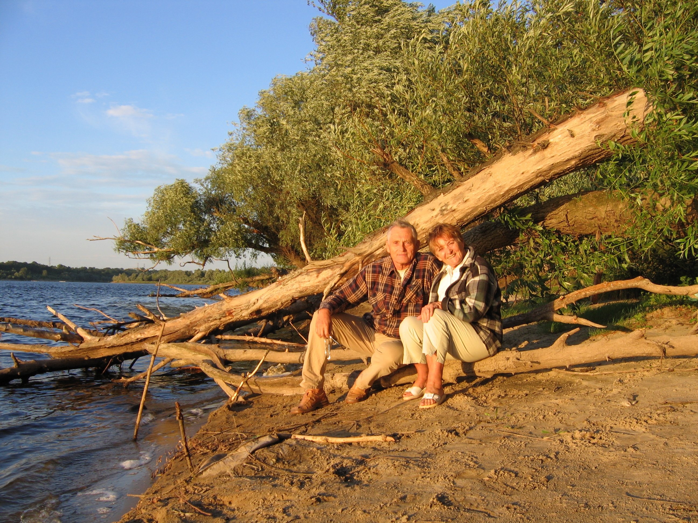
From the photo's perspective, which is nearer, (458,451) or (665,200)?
(458,451)

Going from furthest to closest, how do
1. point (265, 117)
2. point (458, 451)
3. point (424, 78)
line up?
1. point (265, 117)
2. point (424, 78)
3. point (458, 451)

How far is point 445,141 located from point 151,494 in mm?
6156

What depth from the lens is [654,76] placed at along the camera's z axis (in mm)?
5211

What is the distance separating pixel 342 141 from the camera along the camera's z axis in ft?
28.7

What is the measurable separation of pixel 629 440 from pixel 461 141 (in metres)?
5.48

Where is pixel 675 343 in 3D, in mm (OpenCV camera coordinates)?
(3332, 843, 4996)

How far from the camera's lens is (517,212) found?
7.19 metres

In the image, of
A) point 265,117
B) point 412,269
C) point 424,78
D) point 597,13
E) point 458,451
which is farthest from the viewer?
point 265,117

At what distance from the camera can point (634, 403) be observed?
166 inches

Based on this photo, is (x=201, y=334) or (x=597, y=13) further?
(x=201, y=334)

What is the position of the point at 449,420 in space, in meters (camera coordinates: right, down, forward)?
(0.88, 1.40, 4.31)

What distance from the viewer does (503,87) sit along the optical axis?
7469 mm

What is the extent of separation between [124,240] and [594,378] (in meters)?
12.3

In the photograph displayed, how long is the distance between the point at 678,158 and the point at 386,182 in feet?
14.6

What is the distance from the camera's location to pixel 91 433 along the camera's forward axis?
6391mm

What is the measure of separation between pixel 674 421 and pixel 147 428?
5.92 metres

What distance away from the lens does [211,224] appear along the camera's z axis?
1966 centimetres

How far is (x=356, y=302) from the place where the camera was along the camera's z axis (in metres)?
5.41

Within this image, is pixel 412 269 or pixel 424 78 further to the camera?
pixel 424 78

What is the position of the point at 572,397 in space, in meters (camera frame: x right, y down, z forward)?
(2.10, 1.28, 4.59)

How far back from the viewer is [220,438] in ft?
16.2

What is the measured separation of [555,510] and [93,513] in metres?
3.57
